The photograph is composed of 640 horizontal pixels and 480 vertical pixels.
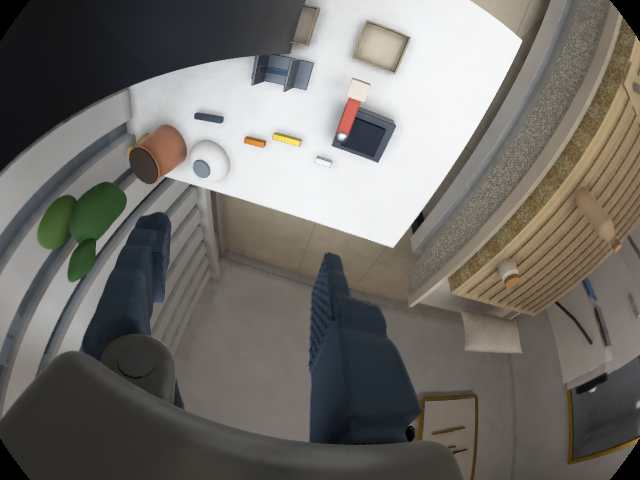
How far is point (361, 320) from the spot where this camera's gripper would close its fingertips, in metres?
0.070

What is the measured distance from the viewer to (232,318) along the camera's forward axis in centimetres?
175.9

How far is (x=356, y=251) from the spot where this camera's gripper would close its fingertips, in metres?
1.731

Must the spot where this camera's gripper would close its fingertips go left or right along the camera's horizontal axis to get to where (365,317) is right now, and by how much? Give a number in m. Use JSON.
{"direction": "right", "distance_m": 0.018}

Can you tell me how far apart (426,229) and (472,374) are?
212.1 centimetres

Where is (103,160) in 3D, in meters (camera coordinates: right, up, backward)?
(-0.646, 0.237, -0.426)

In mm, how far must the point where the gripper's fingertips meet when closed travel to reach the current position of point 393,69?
438

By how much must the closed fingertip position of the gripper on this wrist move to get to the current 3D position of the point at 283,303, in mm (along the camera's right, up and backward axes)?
(-330, -556, -1848)

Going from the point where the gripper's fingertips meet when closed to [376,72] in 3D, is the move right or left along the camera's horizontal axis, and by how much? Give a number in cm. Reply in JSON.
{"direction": "right", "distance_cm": 11.6}

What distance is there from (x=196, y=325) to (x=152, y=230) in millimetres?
1934

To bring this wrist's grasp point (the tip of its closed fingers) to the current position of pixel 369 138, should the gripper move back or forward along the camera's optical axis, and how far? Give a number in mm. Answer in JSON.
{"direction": "forward", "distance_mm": 276}

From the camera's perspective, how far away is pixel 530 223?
509 millimetres

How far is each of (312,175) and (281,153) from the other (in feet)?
0.324

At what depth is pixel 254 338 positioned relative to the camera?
170.7cm

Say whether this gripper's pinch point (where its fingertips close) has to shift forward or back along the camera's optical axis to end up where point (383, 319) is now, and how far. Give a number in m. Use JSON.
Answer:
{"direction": "back", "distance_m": 0.064}

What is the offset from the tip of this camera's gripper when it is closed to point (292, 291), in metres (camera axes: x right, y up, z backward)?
(-0.258, -0.465, -1.953)

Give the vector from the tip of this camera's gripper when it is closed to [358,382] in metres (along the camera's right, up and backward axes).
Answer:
(0.011, -0.013, 0.096)

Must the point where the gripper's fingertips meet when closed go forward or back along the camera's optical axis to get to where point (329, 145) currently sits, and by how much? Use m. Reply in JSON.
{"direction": "forward", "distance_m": 0.361}

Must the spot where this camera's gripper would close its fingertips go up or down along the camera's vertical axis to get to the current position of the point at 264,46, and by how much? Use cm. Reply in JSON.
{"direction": "up", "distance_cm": 30.7}

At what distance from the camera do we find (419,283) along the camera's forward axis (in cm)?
109.3
